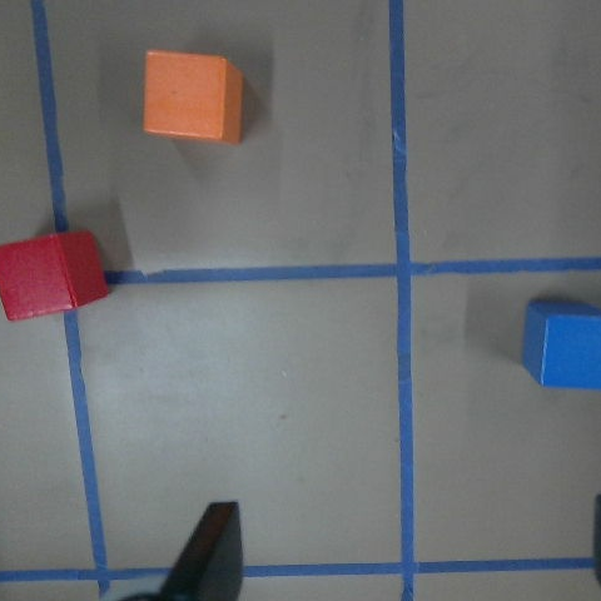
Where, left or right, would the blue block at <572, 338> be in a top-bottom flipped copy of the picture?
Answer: right
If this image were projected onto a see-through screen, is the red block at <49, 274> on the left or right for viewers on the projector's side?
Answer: left
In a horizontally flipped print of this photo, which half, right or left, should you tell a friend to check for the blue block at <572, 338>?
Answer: left
